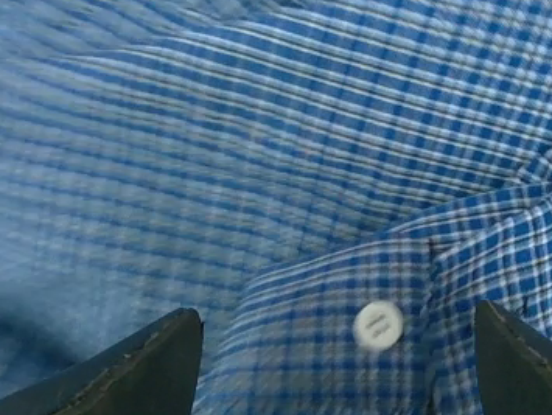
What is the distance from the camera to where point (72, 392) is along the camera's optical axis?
0.096 meters

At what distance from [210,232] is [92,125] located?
52mm

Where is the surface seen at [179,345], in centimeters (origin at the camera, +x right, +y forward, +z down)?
(-2.0, 13.4, 3.0)

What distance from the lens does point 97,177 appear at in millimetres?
215

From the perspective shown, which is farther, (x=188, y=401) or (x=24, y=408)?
(x=188, y=401)

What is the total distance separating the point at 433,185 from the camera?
0.193 metres

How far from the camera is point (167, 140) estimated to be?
0.209 metres

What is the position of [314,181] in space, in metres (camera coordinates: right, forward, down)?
(0.013, 0.202, -0.008)

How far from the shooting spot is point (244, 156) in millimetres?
204

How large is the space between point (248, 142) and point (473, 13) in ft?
0.266

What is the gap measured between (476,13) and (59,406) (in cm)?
15.8

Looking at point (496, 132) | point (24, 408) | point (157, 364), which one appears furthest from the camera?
point (496, 132)

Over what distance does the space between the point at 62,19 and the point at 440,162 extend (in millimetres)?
137

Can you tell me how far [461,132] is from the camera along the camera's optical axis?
189 millimetres

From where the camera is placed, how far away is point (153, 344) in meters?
0.120

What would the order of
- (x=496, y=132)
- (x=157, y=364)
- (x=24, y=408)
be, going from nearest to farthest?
(x=24, y=408)
(x=157, y=364)
(x=496, y=132)

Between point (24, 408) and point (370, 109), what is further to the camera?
point (370, 109)

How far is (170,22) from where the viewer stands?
0.214 m

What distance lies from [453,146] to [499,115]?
17mm

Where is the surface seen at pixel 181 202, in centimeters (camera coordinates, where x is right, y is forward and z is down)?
(-3.1, 21.0, -0.1)

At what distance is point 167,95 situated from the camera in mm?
207

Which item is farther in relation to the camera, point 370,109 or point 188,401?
point 370,109
